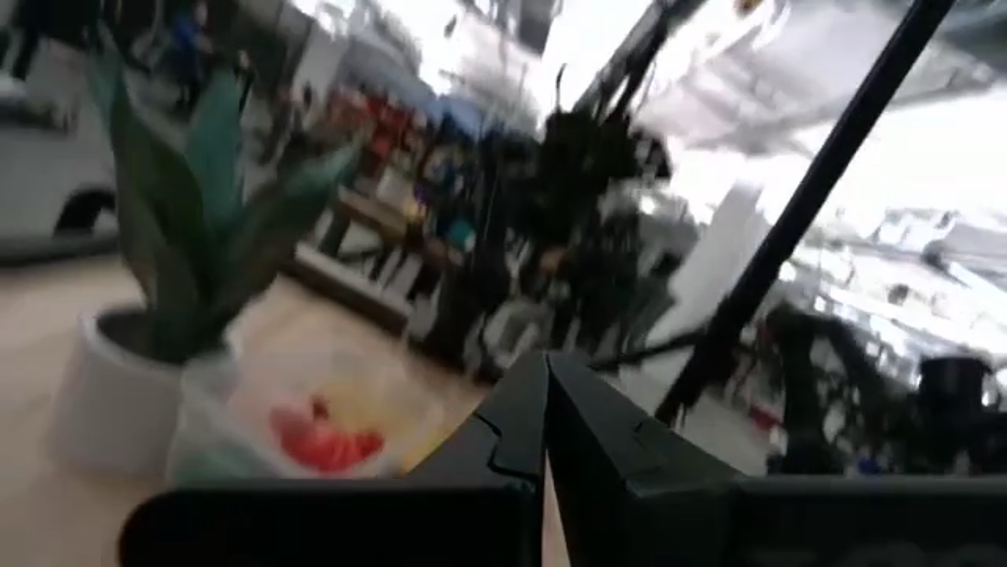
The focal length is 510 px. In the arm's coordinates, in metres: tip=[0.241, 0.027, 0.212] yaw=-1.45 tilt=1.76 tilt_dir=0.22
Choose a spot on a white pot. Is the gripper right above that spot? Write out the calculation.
White pot: pixel (109, 392)
Spot straight below the gripper: below the picture
Error right in the picture ≈ -0.180 m
Error up in the picture ≈ 0.176 m
Picture right, in the arm's axes = (cos(yaw), sin(yaw)) = (cos(-1.45), sin(-1.45)) = (0.121, -0.993)
Picture up, in the arm's axes = (-sin(yaw), cos(yaw)) = (0.993, 0.121)
Move = error right × picture right + error up × picture up = -0.180 × (0.121, -0.993) + 0.176 × (0.993, 0.121) = (0.153, 0.200) m
Goal = tip + move = (0.241, 0.027) + (0.153, 0.200) = (0.394, 0.227) m
Distance to move = √(0.153² + 0.200²) = 0.252 m
Lined up (within 0.02 m)? 0.252 ≥ 0.02, so no
